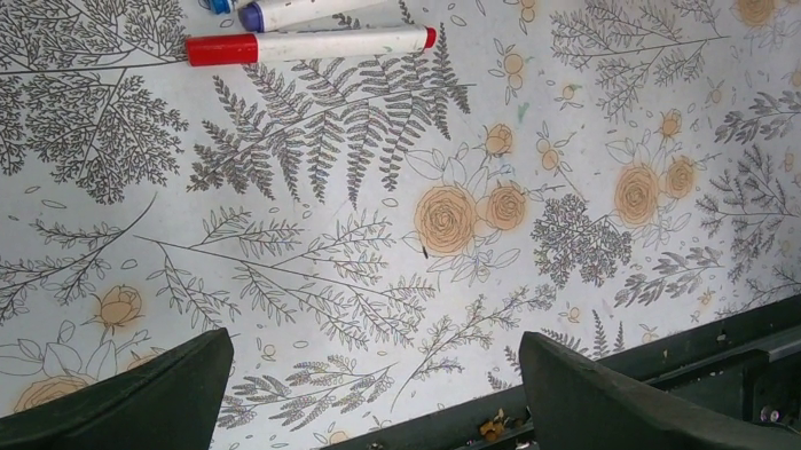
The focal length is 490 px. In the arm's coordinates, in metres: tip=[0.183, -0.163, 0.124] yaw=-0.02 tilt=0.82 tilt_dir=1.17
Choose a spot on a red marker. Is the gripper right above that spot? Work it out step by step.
Red marker: at (308, 45)
Going straight down, the gripper lands at: (292, 288)
Error right in the image ≈ 0.008 m
Error up in the image ≈ 0.117 m
Image right, in the arm's axes = (cos(yaw), sin(yaw)) = (cos(-0.02), sin(-0.02)) = (1.000, -0.020)
Image up, in the arm's axes = (-sin(yaw), cos(yaw)) = (0.020, 1.000)
Move = error right × image right + error up × image up = 0.008 × (1.000, -0.020) + 0.117 × (0.020, 1.000) = (0.010, 0.117) m
Goal = tip + move = (0.183, -0.163) + (0.010, 0.117) = (0.193, -0.046) m
Length of the move = √(0.010² + 0.117²) = 0.117 m
Lined up (within 0.02 m)? 0.117 ≥ 0.02, so no
